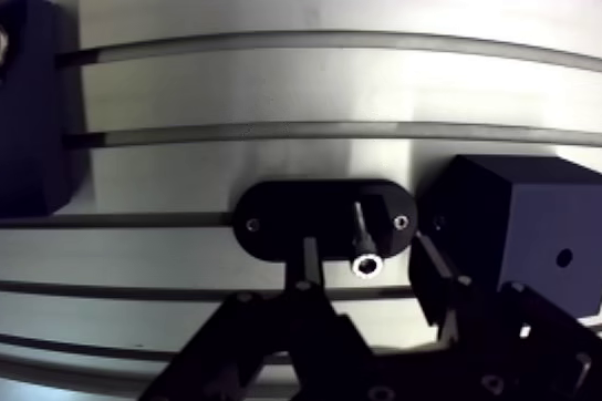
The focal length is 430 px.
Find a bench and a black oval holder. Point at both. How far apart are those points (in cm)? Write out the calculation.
Bench: at (268, 89), depth ≈ 22.1 cm
Black oval holder: at (268, 216), depth ≈ 22.9 cm
Gap across the image ≈ 6.8 cm
Depth gap = 22.9 - 22.1 = 0.8 cm
Total distance = √(gap across the image² + depth gap²) = √(6.8² + 0.8²) = 6.8 cm
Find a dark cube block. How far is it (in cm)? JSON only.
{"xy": [528, 227], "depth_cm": 16.9}
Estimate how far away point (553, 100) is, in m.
0.219
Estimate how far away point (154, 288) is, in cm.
26.4
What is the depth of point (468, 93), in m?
0.220
